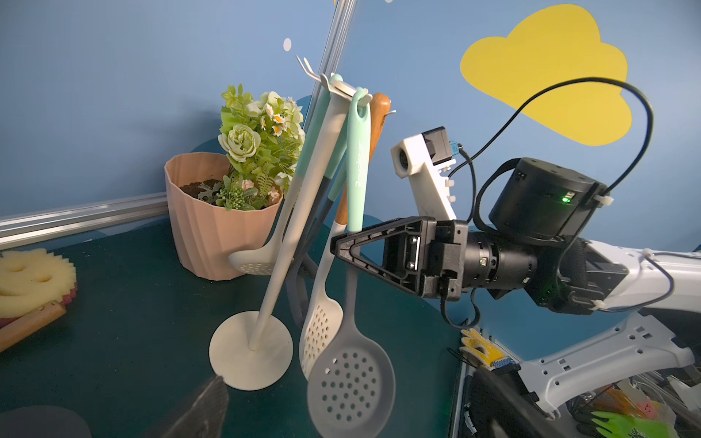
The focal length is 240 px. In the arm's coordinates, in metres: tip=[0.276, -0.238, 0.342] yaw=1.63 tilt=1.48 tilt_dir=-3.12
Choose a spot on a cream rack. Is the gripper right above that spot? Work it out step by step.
Cream rack: pixel (278, 276)
Where the gripper would land: below the image
Offset right in the image ≈ -0.035 m
Offset up in the image ≈ 0.199 m
Image right, in the arm's axes = (cos(yaw), sin(yaw)) = (cos(1.63), sin(1.63)) = (-0.059, 0.998)
Image up, in the arm's axes = (-sin(yaw), cos(yaw)) = (-0.998, -0.059)
Move = offset right × image right + offset up × image up = -0.035 × (-0.059, 0.998) + 0.199 × (-0.998, -0.059) = (-0.197, -0.047) m
New position = tip + move = (0.276, -0.238) + (-0.197, -0.047) = (0.079, -0.285) m
Length of the move = √((-0.197)² + (-0.047)²) = 0.203 m
Lined up (within 0.02 m)? 0.203 ≥ 0.02, so no
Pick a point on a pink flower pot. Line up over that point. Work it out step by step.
Pink flower pot: pixel (212, 231)
Where the gripper would land: below the image
Offset right in the image ≈ -0.159 m
Offset up in the image ≈ 0.295 m
Image right, in the arm's axes = (cos(yaw), sin(yaw)) = (cos(1.63), sin(1.63)) = (-0.059, 0.998)
Image up, in the arm's axes = (-sin(yaw), cos(yaw)) = (-0.998, -0.059)
Move = offset right × image right + offset up × image up = -0.159 × (-0.059, 0.998) + 0.295 × (-0.998, -0.059) = (-0.285, -0.176) m
New position = tip + move = (0.276, -0.238) + (-0.285, -0.176) = (-0.009, -0.414) m
Length of the move = √((-0.285)² + (-0.176)²) = 0.335 m
Already lined up (within 0.02 m)? 0.335 ≥ 0.02, so no
